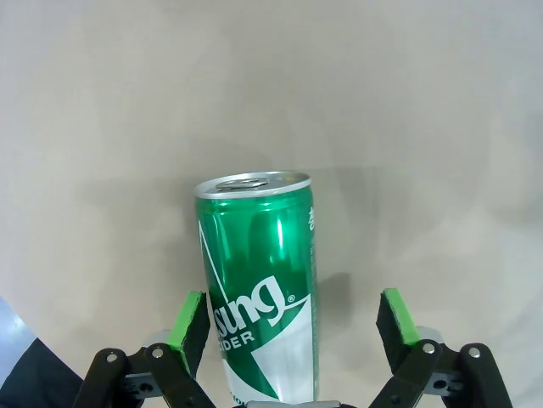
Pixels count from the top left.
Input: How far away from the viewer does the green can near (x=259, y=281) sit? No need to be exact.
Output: 12 cm
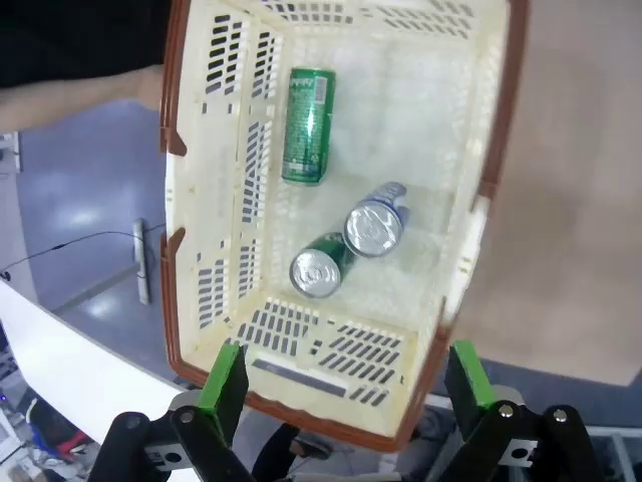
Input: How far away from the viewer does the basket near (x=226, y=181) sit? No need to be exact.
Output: 36 cm
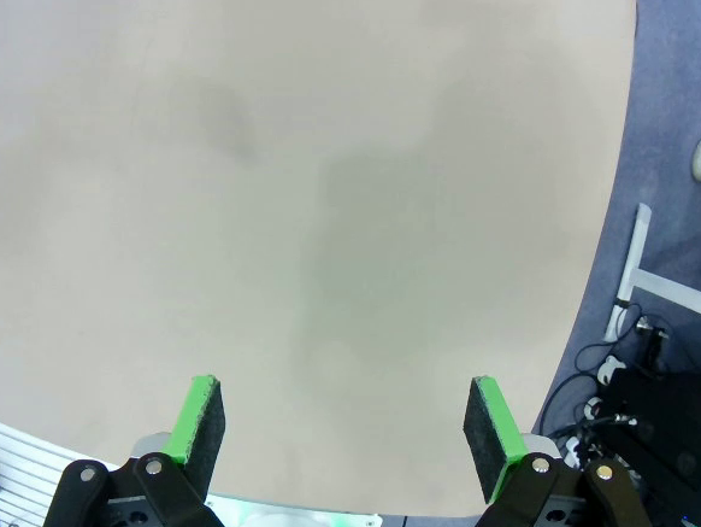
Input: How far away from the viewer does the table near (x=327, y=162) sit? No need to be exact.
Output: 30 cm
